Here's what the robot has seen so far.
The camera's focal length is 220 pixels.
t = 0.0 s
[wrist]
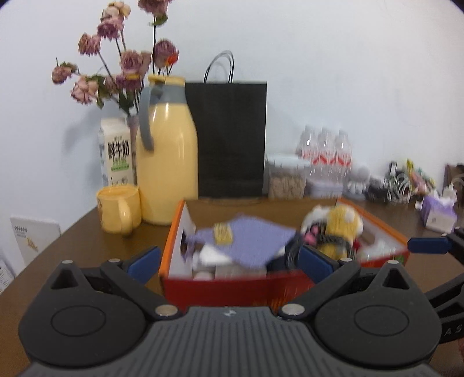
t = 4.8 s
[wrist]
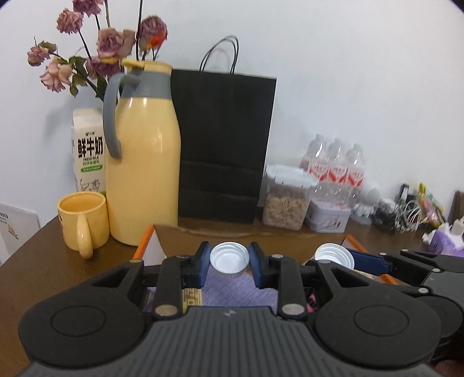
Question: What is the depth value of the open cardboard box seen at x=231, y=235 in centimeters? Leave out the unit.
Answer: 31.5

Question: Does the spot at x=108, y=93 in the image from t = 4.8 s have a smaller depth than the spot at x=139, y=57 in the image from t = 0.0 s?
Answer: yes

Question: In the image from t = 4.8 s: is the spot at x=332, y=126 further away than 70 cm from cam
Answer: no

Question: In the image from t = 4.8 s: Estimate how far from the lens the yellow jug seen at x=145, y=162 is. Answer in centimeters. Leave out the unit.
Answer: 31.3

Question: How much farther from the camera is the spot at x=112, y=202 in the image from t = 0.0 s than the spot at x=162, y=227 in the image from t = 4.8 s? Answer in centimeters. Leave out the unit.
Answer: 6.9

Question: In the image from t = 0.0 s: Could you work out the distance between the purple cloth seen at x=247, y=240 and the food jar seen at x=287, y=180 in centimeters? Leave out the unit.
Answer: 32.3

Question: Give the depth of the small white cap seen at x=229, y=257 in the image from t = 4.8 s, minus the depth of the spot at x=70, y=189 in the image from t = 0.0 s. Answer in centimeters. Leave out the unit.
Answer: -53.6

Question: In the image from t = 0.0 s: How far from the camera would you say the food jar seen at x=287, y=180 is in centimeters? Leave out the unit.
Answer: 55.8

